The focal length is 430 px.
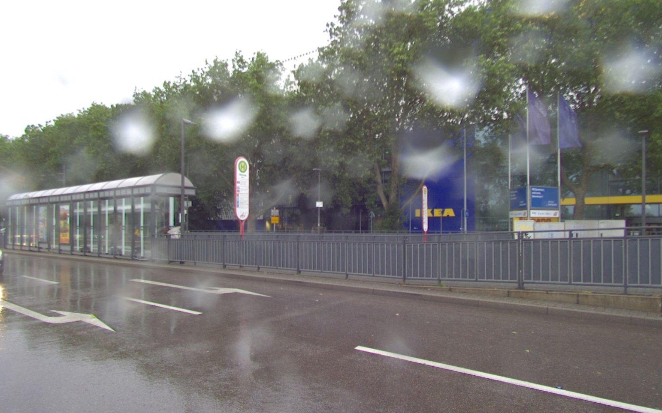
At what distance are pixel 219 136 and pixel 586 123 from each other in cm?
3198

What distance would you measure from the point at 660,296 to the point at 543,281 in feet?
4.85

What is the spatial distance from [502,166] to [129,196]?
31.7 m

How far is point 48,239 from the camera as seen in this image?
20170 mm

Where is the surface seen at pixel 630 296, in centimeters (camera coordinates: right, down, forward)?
(425, 126, 639)

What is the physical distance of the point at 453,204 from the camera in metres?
59.2

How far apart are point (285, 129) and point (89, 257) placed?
24717 millimetres

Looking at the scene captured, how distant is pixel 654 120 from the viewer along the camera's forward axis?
1225 inches

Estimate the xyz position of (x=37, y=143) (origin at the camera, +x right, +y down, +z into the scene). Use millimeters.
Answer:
(-40751, -8534, 56920)

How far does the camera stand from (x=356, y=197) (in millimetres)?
54168

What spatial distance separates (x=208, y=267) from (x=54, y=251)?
11977 millimetres

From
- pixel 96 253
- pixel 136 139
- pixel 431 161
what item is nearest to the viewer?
pixel 96 253

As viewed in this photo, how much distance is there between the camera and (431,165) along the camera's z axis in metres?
33.0

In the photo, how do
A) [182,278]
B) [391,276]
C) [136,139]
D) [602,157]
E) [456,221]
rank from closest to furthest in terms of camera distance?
[391,276], [182,278], [602,157], [136,139], [456,221]

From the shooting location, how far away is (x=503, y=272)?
754 centimetres

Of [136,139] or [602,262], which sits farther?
[136,139]

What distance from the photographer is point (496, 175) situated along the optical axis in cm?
3625

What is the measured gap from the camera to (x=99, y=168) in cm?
5172

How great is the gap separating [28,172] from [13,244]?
48.1m

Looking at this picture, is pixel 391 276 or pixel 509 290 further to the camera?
pixel 391 276

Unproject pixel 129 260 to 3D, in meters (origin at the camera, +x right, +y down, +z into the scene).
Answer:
(-7.52, 1.96, 15.47)

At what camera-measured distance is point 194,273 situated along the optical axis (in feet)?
38.6

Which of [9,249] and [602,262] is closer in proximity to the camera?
[602,262]
